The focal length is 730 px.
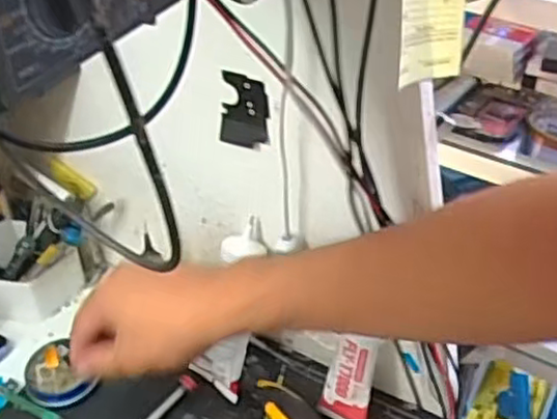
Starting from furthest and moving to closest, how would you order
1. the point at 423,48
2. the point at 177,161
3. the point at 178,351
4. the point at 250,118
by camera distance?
1. the point at 177,161
2. the point at 250,118
3. the point at 178,351
4. the point at 423,48

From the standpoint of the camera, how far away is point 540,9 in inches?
22.40

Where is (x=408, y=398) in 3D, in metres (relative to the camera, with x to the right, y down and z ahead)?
(0.110, 0.161, 0.625)

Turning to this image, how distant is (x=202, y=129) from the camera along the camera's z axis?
0.560 meters

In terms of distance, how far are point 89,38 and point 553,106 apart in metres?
0.653

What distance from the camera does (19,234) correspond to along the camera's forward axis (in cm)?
65.9

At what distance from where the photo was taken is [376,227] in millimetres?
474

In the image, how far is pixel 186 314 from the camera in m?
0.468

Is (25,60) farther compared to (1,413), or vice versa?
(1,413)

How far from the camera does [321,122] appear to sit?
42.0cm

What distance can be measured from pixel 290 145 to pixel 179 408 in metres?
0.252

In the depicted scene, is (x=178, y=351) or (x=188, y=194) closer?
(x=178, y=351)

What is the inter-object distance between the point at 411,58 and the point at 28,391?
423 mm

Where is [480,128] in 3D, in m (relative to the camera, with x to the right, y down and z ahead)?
(0.215, -0.087, 0.775)

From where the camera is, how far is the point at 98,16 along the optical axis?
0.314 metres

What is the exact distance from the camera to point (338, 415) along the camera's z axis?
1.989 feet

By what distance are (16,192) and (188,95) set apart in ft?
0.821

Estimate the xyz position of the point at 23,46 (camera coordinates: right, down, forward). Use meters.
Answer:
(-0.100, -0.064, 0.286)

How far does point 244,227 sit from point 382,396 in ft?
0.618

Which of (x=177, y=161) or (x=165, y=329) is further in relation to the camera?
(x=177, y=161)

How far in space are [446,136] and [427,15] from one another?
34.4 centimetres

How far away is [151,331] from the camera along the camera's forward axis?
1.558 feet

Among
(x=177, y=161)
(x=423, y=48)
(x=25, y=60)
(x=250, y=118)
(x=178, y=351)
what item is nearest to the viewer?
(x=25, y=60)
